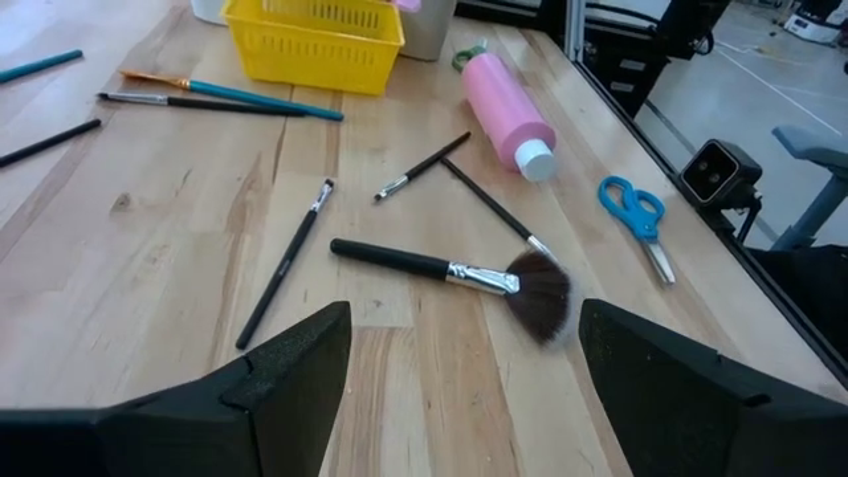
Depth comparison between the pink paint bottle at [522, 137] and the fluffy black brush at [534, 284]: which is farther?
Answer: The pink paint bottle
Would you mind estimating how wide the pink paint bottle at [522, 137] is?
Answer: Approximately 4.5 centimeters
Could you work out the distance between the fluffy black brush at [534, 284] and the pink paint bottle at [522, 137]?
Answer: Approximately 13.4 centimeters
